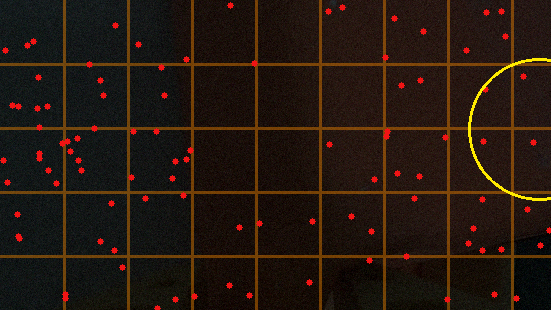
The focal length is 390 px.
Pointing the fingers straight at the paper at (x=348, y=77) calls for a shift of 1.5 centimeters to the right and 4.9 centimeters up.
